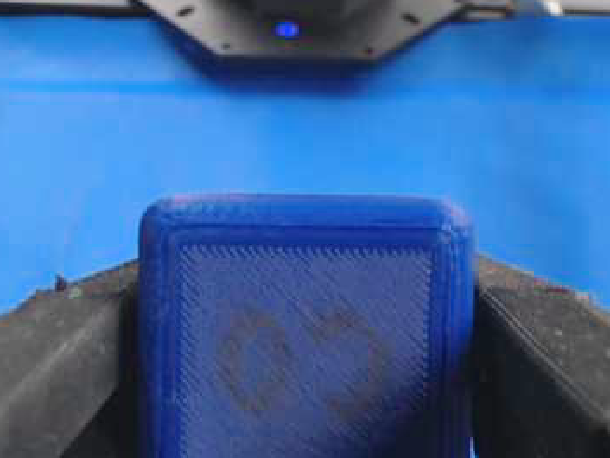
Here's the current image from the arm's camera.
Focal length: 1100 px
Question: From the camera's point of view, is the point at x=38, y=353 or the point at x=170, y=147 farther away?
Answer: Of the point at x=170, y=147 and the point at x=38, y=353, the more distant from the viewpoint is the point at x=170, y=147.

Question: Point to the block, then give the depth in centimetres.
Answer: x=305, y=356, 13 cm

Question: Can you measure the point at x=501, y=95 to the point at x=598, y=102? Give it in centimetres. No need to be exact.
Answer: The point at x=501, y=95 and the point at x=598, y=102 sit about 5 cm from each other.

